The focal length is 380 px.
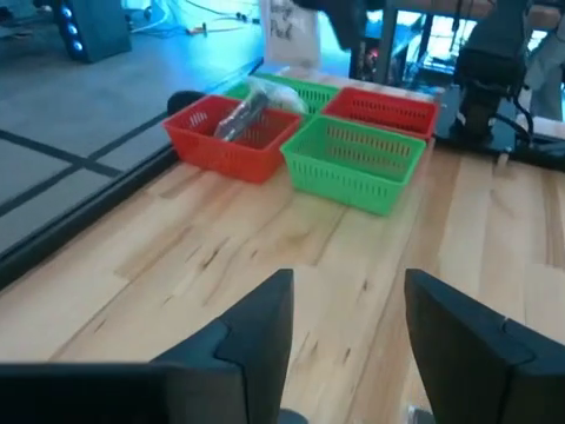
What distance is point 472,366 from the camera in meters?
0.066

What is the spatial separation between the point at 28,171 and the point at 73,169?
0.209 m

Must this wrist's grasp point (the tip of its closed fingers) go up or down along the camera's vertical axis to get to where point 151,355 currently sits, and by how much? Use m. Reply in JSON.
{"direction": "down", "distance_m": 0.094}

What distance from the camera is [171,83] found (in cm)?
298.9

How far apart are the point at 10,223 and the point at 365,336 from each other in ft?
6.163

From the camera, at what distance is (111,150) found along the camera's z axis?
7.272 feet

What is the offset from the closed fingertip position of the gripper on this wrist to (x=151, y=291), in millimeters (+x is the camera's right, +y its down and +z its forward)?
(-141, 53, 256)

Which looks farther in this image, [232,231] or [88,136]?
[88,136]

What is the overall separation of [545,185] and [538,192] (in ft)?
0.088

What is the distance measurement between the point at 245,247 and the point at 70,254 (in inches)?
6.85

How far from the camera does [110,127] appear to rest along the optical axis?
2420 mm

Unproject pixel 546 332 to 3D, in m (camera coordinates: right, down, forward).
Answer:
(0.234, 0.107, 0.313)

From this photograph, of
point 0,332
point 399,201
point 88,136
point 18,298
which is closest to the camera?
point 0,332

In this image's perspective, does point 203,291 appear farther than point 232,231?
No

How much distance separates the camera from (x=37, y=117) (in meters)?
2.524

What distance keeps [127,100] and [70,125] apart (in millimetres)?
438

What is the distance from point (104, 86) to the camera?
2.925 meters

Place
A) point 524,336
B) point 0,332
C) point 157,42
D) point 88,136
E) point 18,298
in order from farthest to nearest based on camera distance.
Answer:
point 157,42 → point 88,136 → point 18,298 → point 0,332 → point 524,336

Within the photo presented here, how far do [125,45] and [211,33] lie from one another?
2.972 ft

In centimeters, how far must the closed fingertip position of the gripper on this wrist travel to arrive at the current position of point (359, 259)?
28.7

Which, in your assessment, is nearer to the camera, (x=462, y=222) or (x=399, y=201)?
(x=462, y=222)

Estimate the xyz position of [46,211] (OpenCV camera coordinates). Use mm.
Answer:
(-1046, -2, 1798)

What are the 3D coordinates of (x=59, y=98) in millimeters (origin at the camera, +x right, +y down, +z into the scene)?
(-1512, -775, 2748)

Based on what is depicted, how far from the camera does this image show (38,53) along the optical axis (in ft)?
11.242

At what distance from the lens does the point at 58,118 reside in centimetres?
251.2

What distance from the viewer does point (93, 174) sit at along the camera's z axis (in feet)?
6.611

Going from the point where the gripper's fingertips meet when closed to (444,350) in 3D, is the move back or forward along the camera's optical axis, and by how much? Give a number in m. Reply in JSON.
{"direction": "back", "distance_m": 0.031}
